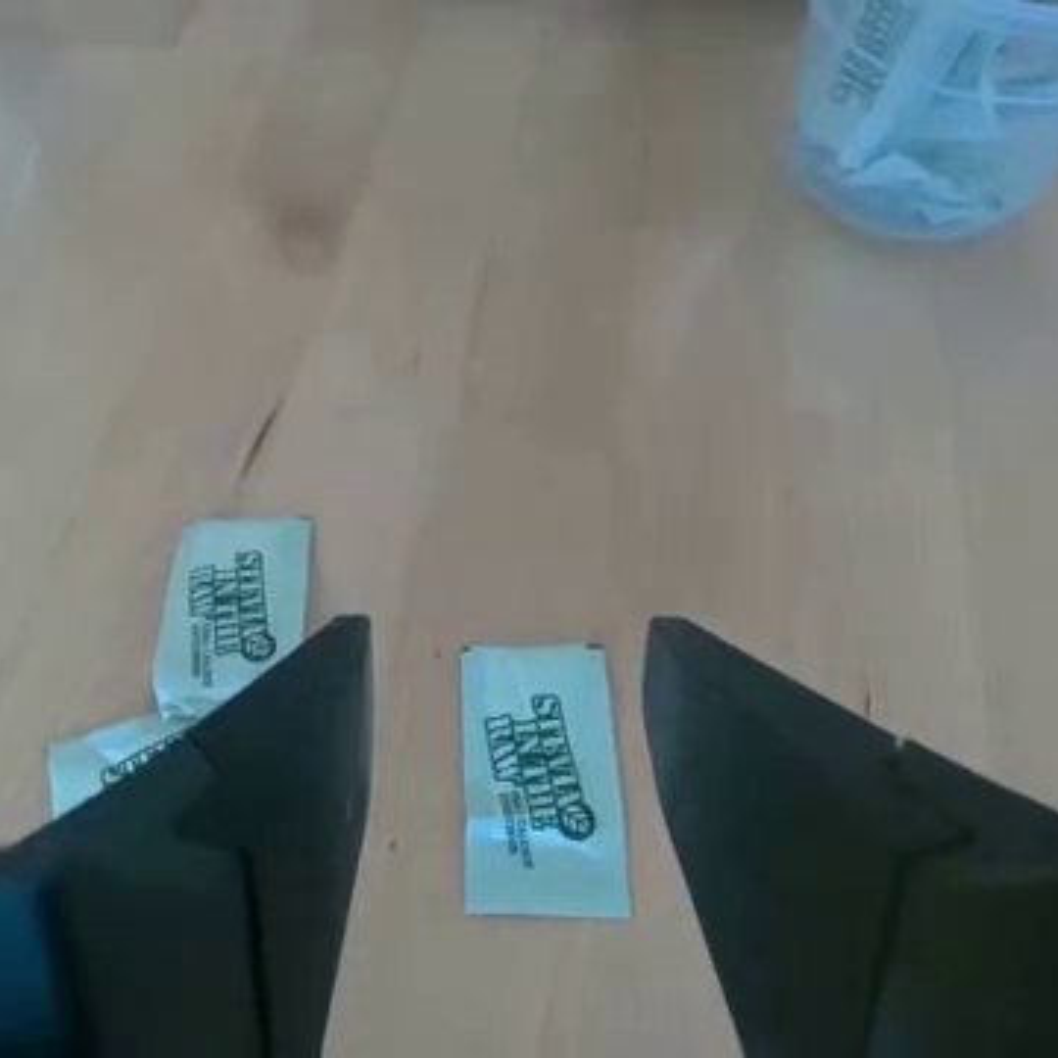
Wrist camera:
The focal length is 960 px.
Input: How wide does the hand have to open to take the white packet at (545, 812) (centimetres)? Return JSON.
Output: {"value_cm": 3.4}
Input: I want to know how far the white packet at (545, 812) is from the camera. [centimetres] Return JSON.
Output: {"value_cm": 21.2}
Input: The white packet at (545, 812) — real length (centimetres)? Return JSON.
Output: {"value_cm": 6.1}
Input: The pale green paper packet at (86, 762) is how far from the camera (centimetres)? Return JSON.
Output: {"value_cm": 21.9}
